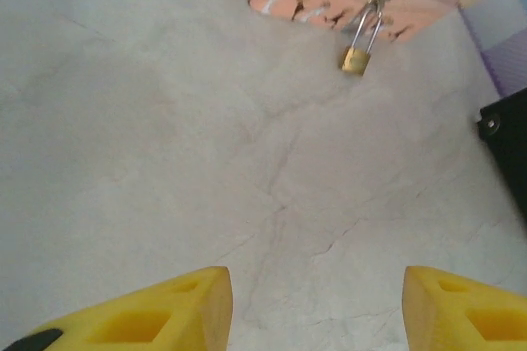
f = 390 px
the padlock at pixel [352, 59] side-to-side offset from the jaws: 0.041 meters right
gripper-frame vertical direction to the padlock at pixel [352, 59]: down
